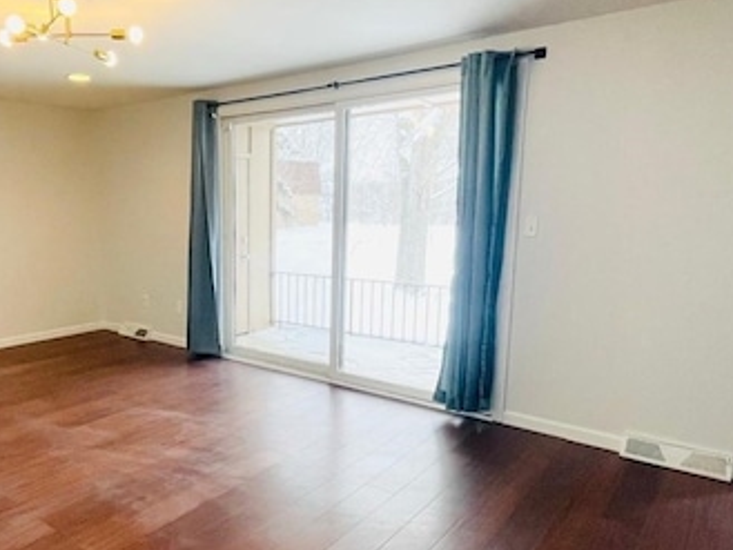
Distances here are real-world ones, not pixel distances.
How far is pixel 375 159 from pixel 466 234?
67.2 inches

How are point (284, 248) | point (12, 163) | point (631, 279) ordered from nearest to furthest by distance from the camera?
point (631, 279)
point (12, 163)
point (284, 248)

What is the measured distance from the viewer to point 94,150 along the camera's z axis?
5.67 metres

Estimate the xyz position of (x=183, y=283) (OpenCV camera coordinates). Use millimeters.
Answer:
(-1856, 91, 5255)

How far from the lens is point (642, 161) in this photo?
11.1 feet

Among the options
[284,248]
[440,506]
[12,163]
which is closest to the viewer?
[440,506]

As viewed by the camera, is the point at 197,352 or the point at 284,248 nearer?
the point at 197,352

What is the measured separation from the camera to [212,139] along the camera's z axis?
4842 millimetres

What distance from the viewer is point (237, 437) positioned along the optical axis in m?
3.24

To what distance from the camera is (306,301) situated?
626 cm

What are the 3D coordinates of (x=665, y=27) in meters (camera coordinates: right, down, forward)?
(1.44, -1.25, 3.31)

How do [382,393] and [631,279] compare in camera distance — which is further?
[382,393]

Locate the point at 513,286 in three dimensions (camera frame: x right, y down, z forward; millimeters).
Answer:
(854, 84, 3761)

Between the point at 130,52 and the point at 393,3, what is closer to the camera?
the point at 393,3

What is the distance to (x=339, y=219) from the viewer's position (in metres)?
4.41

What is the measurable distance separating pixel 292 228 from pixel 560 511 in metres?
3.95

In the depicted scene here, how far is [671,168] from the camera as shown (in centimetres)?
333

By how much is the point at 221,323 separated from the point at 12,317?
223 cm

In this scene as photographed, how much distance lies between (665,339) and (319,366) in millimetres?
2340

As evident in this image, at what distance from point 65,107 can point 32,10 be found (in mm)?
3101

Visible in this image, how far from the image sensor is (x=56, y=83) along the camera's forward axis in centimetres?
423

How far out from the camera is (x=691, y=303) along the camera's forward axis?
3309mm

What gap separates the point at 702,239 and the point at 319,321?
12.5 feet
